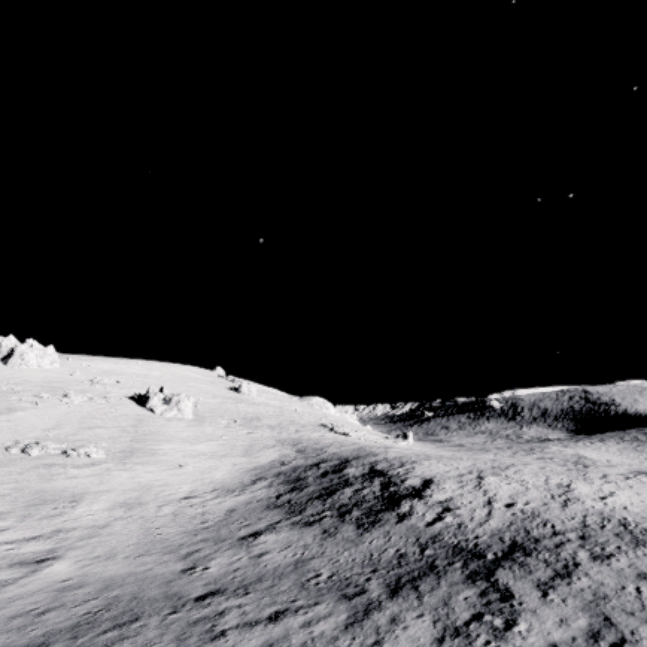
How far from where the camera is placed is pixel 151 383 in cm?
6757

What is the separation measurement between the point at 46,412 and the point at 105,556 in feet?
106

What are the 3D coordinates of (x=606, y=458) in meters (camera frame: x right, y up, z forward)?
(33.17, -16.25, 57.92)

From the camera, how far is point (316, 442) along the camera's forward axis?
4791cm

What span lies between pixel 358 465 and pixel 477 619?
2309 cm

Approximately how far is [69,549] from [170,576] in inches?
255

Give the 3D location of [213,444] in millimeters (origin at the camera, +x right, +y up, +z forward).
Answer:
(-10421, -11617, 44118)

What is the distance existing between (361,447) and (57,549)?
92.0ft

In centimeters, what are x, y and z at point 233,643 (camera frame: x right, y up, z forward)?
(-209, -735, 1069)

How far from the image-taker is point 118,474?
32.1 meters

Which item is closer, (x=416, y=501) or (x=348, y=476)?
(x=416, y=501)

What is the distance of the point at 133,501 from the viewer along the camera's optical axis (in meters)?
27.3

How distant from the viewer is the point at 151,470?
34.1 m

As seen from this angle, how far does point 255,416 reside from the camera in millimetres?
62164

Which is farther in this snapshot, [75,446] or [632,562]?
[75,446]

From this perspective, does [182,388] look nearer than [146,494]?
No

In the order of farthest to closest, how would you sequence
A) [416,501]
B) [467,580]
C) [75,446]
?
[75,446]
[416,501]
[467,580]

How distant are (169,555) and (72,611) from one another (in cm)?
534

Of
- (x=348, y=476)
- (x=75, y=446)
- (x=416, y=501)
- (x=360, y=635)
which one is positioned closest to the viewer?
(x=360, y=635)

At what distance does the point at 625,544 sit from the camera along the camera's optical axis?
1519 cm

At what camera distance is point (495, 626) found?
10.8 m

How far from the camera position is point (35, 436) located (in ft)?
124

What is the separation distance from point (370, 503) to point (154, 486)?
15254mm
